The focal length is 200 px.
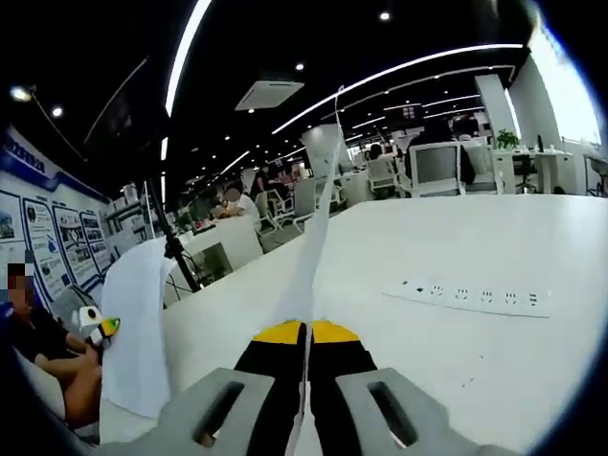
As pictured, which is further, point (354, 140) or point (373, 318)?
point (354, 140)

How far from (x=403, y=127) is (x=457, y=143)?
1.471 metres

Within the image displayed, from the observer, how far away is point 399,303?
26.0cm

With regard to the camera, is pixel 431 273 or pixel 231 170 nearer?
pixel 431 273

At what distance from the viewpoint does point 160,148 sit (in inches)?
131.71

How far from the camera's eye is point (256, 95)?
2.668 meters

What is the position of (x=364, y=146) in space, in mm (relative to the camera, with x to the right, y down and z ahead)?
(1598, -2181, 4878)

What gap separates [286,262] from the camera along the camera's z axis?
54.9 cm

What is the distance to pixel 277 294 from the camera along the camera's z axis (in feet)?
1.322

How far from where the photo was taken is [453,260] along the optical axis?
0.294 m

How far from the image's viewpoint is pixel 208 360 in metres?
0.244

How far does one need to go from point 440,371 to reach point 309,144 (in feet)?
18.939

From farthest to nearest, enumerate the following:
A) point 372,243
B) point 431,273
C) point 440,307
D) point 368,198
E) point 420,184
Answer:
point 368,198 → point 420,184 → point 372,243 → point 431,273 → point 440,307

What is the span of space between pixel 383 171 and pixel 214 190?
13.205ft

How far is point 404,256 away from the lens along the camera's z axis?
1.246 ft

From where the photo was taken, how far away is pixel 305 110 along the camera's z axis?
14.032 ft

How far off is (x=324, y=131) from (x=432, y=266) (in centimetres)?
579.0

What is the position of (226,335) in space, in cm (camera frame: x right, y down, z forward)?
(-13.8, 19.1, 30.2)

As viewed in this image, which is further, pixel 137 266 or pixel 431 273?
pixel 431 273

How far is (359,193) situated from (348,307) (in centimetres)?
337.5

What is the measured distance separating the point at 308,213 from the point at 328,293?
1.845 m

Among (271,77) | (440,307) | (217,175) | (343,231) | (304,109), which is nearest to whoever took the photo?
(440,307)

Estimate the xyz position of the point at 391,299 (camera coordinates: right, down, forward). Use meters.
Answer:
(0.134, 0.110, 0.276)
